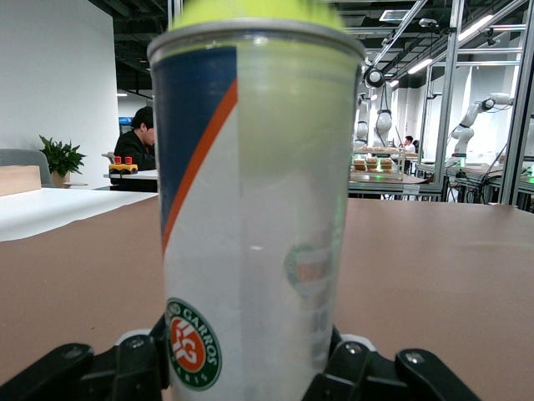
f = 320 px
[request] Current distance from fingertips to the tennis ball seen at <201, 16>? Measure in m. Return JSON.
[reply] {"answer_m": 0.138}
